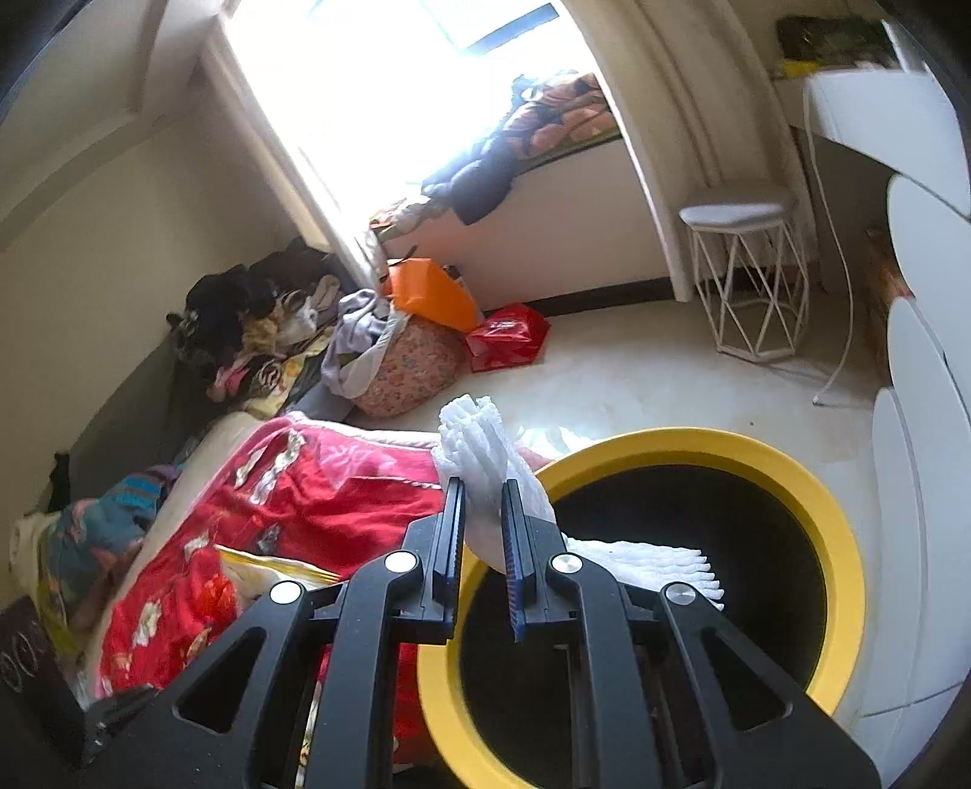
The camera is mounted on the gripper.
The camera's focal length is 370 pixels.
[request] the red bag at (507, 337) how wide
(in feet) Tell me briefly.
[reply] Width-wise, the red bag at (507, 337) comes in at 1.2 feet.
[request] What's the length of the vector from the orange bag at (431, 292) to the red bag at (507, 337), in feet? Answer in a sentence.
[reply] A straight line from the orange bag at (431, 292) to the red bag at (507, 337) would be 1.2 feet long.
